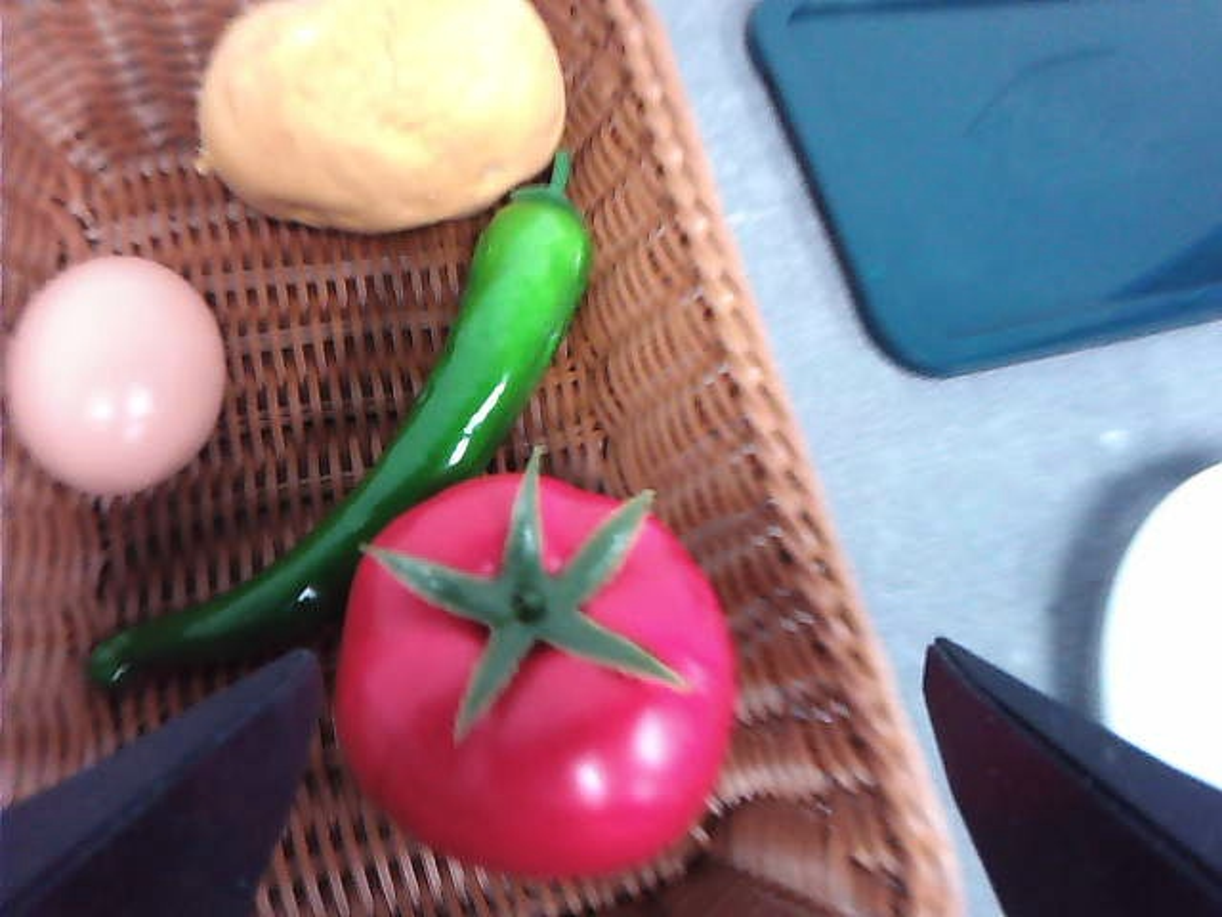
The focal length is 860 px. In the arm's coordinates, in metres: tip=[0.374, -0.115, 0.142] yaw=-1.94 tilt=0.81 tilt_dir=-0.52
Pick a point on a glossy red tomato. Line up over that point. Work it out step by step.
Glossy red tomato: pixel (537, 677)
Going straight down, the gripper lands at: (603, 704)
Offset right in the image: about -0.013 m
Offset up in the image: about 0.005 m
Image right, in the arm's axes = (cos(yaw), sin(yaw)) = (cos(-1.94), sin(-1.94)) = (-0.361, -0.933)
Image up, in the arm's axes = (-sin(yaw), cos(yaw)) = (0.933, -0.361)
Move = offset right * image right + offset up * image up = -0.013 * (-0.361, -0.933) + 0.005 * (0.933, -0.361) = (0.009, 0.010) m
Target = tip + move = (0.374, -0.115) + (0.009, 0.010) = (0.383, -0.105) m
Length of the move = sqrt(0.009^2 + 0.010^2) = 0.013 m
Lined up before moving (within 0.02 m)? 0.013 < 0.02, so yes
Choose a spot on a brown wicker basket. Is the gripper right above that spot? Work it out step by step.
Brown wicker basket: pixel (764, 461)
Going straight down, the gripper lands at: (603, 704)
Offset right in the image: about 0.038 m
Offset up in the image: about 0.058 m
Image right, in the arm's axes = (cos(yaw), sin(yaw)) = (cos(-1.94), sin(-1.94)) = (-0.361, -0.933)
Image up, in the arm's axes = (-sin(yaw), cos(yaw)) = (0.933, -0.361)
Move = offset right * image right + offset up * image up = 0.038 * (-0.361, -0.933) + 0.058 * (0.933, -0.361) = (0.040, -0.056) m
Target = tip + move = (0.374, -0.115) + (0.040, -0.056) = (0.414, -0.171) m
Length of the move = sqrt(0.040^2 + (-0.056)^2) = 0.069 m
Lined up (within 0.02 m)? 0.069 >= 0.02, so no
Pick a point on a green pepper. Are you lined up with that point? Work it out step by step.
Green pepper: pixel (449, 409)
Going straight down, the gripper lands at: (603, 704)
Offset right in the image: about -0.035 m
Offset up in the image: about 0.076 m
Image right, in the arm's axes = (cos(yaw), sin(yaw)) = (cos(-1.94), sin(-1.94)) = (-0.361, -0.933)
Image up, in the arm's axes = (-sin(yaw), cos(yaw)) = (0.933, -0.361)
Move = offset right * image right + offset up * image up = -0.035 * (-0.361, -0.933) + 0.076 * (0.933, -0.361) = (0.084, 0.005) m
Target = tip + move = (0.374, -0.115) + (0.084, 0.005) = (0.458, -0.110) m
Length of the move = sqrt(0.084^2 + 0.005^2) = 0.084 m
Lined up (within 0.02 m)? 0.084 >= 0.02, so no
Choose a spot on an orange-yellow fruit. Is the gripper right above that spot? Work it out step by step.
Orange-yellow fruit: pixel (384, 106)
Going straight down, the gripper lands at: (603, 704)
Offset right in the image: about -0.053 m
Offset up in the image: about 0.137 m
Image right, in the arm's axes = (cos(yaw), sin(yaw)) = (cos(-1.94), sin(-1.94)) = (-0.361, -0.933)
Image up, in the arm's axes = (-sin(yaw), cos(yaw)) = (0.933, -0.361)
Move = offset right * image right + offset up * image up = -0.053 * (-0.361, -0.933) + 0.137 * (0.933, -0.361) = (0.147, 0.000) m
Target = tip + move = (0.374, -0.115) + (0.147, 0.000) = (0.521, -0.115) m
Length of the move = sqrt(0.147^2 + 0.000^2) = 0.147 m
Lined up (within 0.02 m)? 0.147 >= 0.02, so no
